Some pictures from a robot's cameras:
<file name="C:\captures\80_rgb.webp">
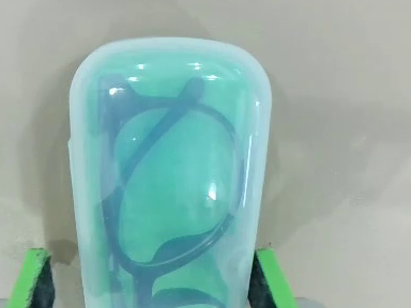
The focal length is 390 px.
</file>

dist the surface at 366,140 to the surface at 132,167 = 9.7 cm
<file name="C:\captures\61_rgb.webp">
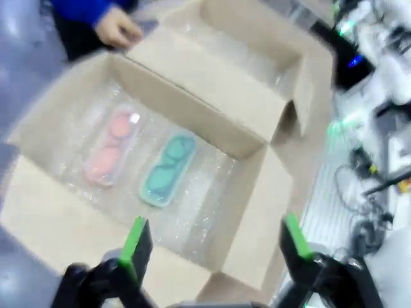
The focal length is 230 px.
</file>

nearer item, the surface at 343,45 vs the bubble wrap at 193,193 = The bubble wrap at 193,193
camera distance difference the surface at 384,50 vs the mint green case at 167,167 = 153.4 cm
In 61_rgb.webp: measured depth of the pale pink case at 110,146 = 43.0 cm
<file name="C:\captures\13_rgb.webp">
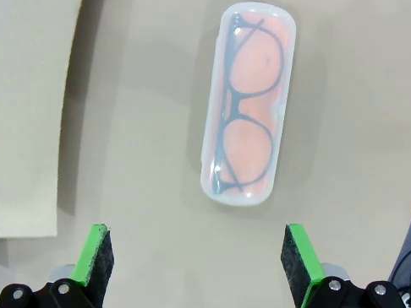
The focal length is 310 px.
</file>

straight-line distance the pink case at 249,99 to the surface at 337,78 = 8.1 cm
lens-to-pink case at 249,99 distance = 25.6 cm
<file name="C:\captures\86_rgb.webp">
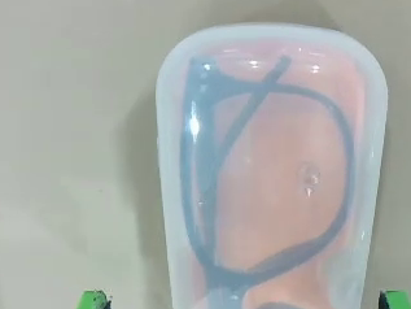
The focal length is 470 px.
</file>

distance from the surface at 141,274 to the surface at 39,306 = 5.5 cm
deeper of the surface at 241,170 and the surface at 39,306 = The surface at 39,306
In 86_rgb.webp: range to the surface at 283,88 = 13.6 cm
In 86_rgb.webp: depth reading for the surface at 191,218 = 15.4 cm
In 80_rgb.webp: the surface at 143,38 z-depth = 12.7 cm
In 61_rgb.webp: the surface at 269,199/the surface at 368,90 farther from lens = The surface at 368,90
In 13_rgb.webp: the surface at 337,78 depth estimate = 24.7 cm
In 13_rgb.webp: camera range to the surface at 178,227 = 28.5 cm
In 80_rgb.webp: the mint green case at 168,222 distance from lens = 12.8 cm
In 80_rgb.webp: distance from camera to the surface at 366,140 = 15.4 cm
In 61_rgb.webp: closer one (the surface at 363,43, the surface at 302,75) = The surface at 302,75
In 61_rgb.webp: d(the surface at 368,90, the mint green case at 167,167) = 93.9 cm
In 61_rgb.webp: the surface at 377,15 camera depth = 162.3 cm
